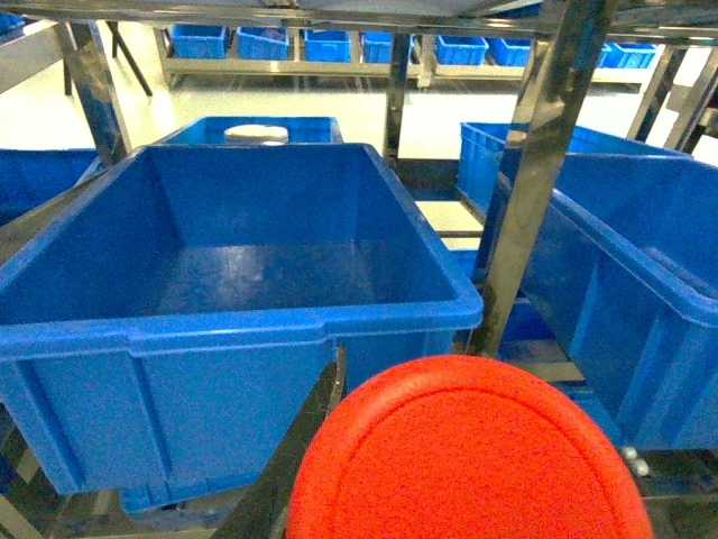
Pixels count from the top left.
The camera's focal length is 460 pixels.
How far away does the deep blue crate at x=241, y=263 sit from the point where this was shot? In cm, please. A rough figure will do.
71cm
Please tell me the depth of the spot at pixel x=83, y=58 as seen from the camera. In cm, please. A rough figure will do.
90cm
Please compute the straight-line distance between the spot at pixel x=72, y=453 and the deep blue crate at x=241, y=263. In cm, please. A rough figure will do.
41cm
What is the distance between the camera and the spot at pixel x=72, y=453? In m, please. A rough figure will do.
0.33m
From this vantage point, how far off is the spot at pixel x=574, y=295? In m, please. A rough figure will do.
0.51m
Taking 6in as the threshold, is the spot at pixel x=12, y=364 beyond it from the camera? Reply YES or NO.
YES
